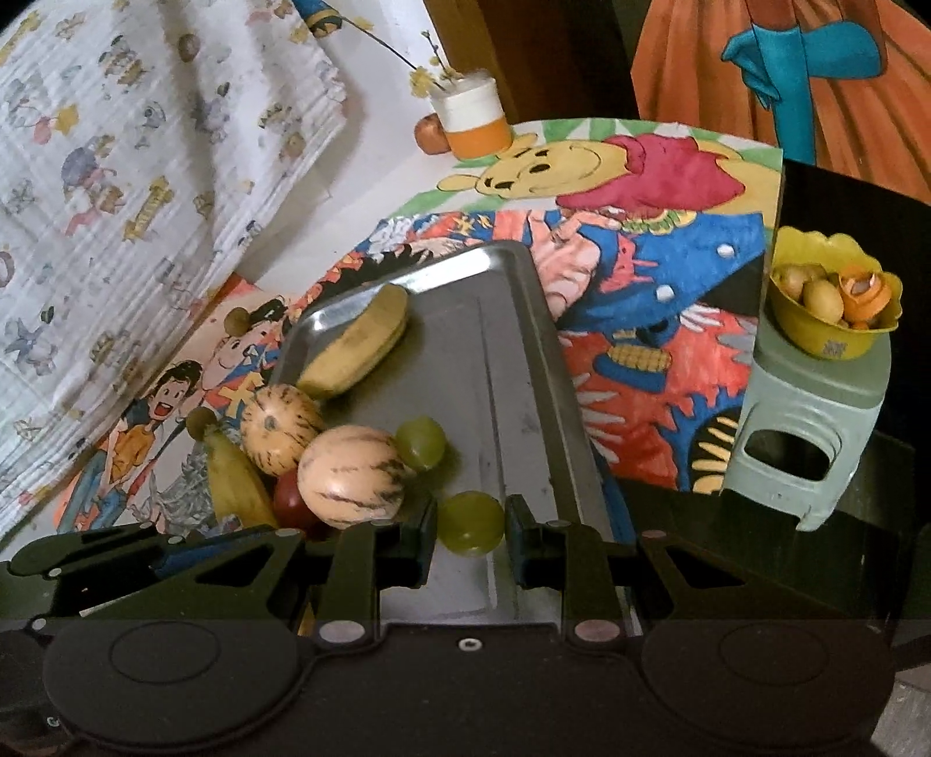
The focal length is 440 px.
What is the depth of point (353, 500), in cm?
17.8
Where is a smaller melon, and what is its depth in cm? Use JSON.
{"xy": [281, 430], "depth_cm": 21.9}
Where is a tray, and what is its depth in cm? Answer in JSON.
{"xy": [512, 372], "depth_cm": 24.1}
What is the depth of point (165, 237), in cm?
33.9
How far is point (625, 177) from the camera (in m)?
0.337
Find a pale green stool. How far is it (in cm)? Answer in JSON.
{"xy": [803, 418], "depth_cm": 48.1}
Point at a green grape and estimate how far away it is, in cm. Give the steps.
Location: (469, 523)
Endpoints: (470, 491), (470, 556)
Size in the image = 556 - 491 = 65 px
Actual size ≈ 2.1 cm
Distance = focal length × actual size / size in the image = 440 × 2.1 / 65 = 14.2 cm
